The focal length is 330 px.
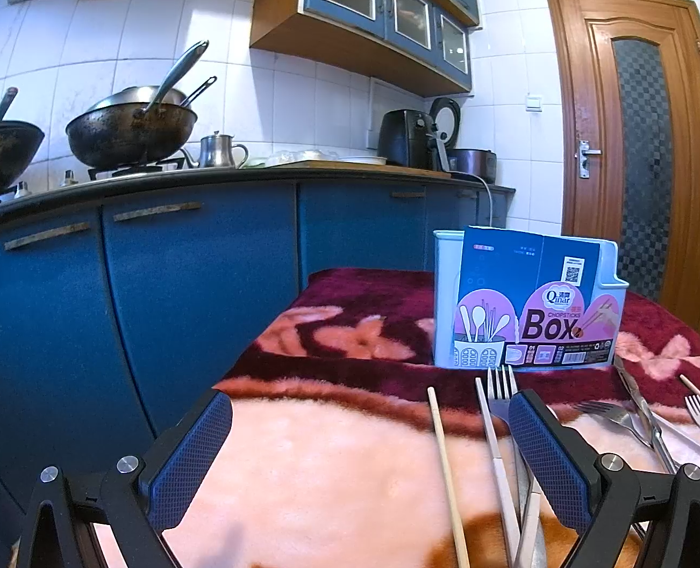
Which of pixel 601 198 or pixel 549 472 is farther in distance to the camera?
pixel 601 198

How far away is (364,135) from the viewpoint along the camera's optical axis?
141.4 centimetres

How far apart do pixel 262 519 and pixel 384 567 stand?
2.49 inches

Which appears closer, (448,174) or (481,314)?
(481,314)

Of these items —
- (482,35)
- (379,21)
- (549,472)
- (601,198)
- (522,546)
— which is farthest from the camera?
(482,35)

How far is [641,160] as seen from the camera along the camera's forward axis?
37.52 inches

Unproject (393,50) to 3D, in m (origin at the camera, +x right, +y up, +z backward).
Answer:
(0.148, 0.897, -1.035)

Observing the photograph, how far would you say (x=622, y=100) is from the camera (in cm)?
92.8

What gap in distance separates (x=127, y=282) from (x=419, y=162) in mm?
1091

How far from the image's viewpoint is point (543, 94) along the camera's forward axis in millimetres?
1210

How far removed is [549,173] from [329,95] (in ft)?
3.499

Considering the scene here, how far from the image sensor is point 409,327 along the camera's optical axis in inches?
13.82

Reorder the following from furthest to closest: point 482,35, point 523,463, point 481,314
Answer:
point 482,35 > point 481,314 > point 523,463

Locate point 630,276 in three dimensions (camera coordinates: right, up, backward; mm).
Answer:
(1261, 50, -1102)

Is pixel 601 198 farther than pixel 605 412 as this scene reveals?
Yes

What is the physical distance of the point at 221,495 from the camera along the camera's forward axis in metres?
0.141

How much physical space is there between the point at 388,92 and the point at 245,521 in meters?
1.718

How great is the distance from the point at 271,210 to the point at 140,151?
31.9 centimetres

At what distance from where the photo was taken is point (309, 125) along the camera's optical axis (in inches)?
47.60

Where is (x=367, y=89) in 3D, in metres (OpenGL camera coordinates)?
(0.067, 0.910, -1.363)

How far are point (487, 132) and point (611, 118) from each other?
65.8 cm

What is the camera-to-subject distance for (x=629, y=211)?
1051mm

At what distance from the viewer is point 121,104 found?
0.437 metres
